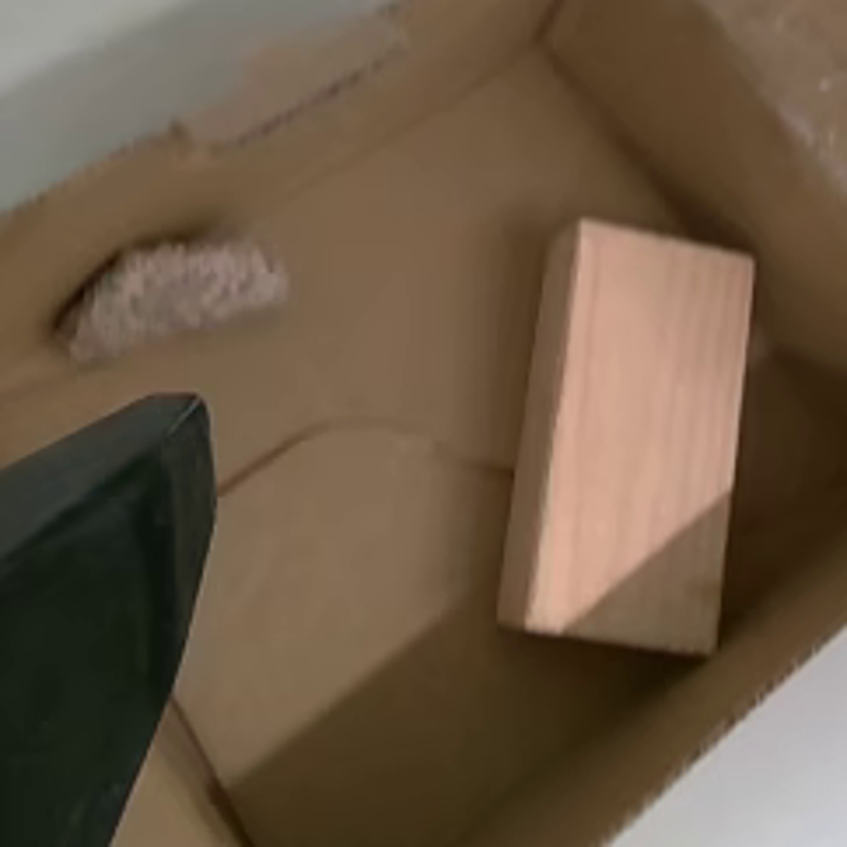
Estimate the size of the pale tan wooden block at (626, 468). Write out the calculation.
True size ≈ 12.4 cm
Endpoints: (605, 639), (655, 236)
Size in pixels = √((655 - 605)² + (639 - 236)²) = 406 px
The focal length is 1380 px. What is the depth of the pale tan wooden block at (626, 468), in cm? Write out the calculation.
Depth = focal length · true size / size in pixels = 1380 · 12.4 / 406 = 42.1 cm
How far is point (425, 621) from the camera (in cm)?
42.4
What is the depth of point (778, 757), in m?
0.45
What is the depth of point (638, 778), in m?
0.35
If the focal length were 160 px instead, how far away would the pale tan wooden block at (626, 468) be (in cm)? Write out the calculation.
Depth = focal length · true size / size in pixels = 160 · 12.4 / 406 = 4.9 cm
